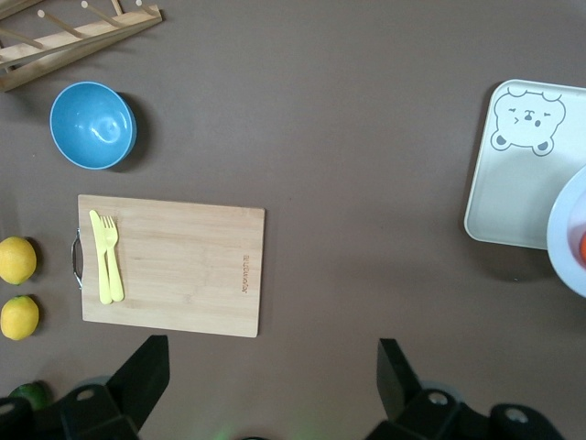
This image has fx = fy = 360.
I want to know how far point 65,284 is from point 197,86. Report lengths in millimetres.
approx. 441 millimetres
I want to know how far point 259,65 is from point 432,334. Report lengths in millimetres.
approx. 562 millimetres
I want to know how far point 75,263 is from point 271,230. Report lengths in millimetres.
approx. 369 millimetres
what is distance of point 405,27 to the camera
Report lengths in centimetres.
approx. 56.4 centimetres
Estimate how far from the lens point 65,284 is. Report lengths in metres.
approx. 0.660 metres
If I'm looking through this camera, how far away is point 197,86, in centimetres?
approx. 59.0 centimetres
